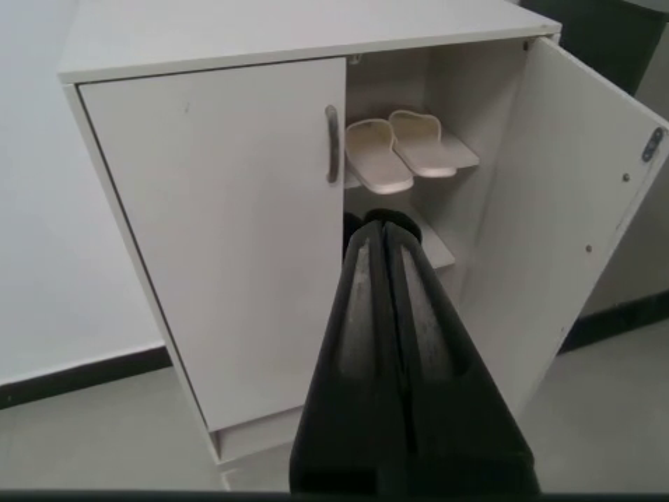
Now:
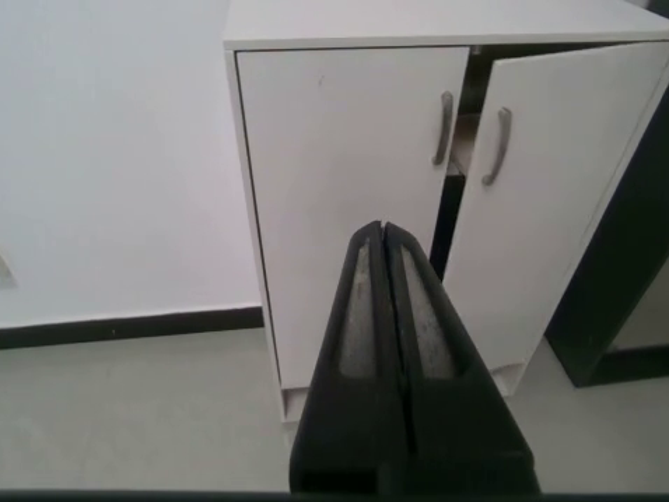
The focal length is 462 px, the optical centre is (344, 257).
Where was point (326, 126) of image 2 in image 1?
[202, 155]
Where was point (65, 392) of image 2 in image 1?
out of view
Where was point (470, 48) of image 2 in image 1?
[347, 58]
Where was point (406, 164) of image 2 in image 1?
[299, 184]
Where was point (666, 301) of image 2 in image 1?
hidden
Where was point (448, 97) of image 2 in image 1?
[332, 110]
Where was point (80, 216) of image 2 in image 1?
out of view
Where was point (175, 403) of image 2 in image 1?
[94, 464]
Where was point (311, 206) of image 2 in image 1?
[202, 241]
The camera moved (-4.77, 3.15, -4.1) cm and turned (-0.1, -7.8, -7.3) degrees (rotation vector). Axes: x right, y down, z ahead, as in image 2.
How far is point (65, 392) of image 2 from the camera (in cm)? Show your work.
Match in image 1: out of view, so can't triangulate
Depth ≈ 106.6 cm
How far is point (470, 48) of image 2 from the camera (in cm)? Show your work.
Match in image 1: (347, 58)
Lens distortion: small
With the camera's turn undone = (347, 58) rotated by (0.1, 7.8, 7.3) degrees = (436, 60)
Shift in x = 436 − 470 = -34 px
Pixels from centre = 436 − 344 = 92 px
Depth = (focal length × move right − pixels from centre × move ahead) ÷ shift = (462 × (-4.77) − 92 × (-4.1)) ÷ (-34) = (-2203.74 − (-377.2)) ÷ (-34) = -1826.54 ÷ (-34) = 53.7 cm
